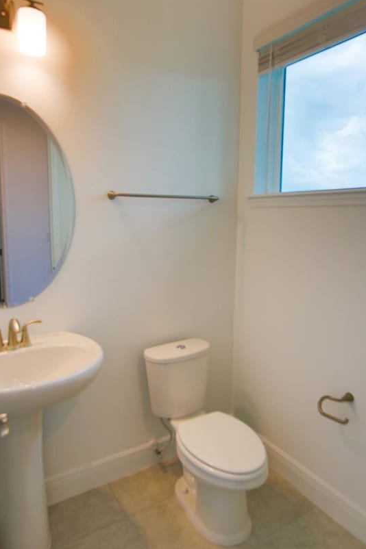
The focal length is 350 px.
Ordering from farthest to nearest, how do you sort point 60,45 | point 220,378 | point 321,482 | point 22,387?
point 220,378
point 321,482
point 60,45
point 22,387

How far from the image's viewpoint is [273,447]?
1947mm

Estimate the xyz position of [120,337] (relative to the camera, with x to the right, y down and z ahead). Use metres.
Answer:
(-0.31, 0.31, 1.78)

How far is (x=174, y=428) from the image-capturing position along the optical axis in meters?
1.76

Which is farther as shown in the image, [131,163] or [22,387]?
[131,163]

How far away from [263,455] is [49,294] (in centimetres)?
111

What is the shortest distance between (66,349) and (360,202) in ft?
4.38

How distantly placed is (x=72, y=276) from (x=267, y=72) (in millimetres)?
1392

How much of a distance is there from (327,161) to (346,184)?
0.15m

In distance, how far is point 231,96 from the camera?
6.25 ft

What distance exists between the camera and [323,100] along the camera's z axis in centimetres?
156

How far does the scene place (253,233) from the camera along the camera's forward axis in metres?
1.94

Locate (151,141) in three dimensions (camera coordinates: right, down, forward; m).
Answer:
(-0.15, -0.65, 1.71)

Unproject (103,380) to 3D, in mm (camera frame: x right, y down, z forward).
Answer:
(-388, 515, 1771)

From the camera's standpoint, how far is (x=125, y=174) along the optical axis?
5.45 feet

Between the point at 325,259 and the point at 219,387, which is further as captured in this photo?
the point at 219,387

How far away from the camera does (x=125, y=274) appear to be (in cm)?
174

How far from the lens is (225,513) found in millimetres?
1508

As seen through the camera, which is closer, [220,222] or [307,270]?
[307,270]

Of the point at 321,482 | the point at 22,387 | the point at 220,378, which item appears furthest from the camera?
the point at 220,378

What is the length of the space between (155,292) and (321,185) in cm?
97

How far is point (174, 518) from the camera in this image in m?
1.65

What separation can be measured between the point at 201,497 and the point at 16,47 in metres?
1.97
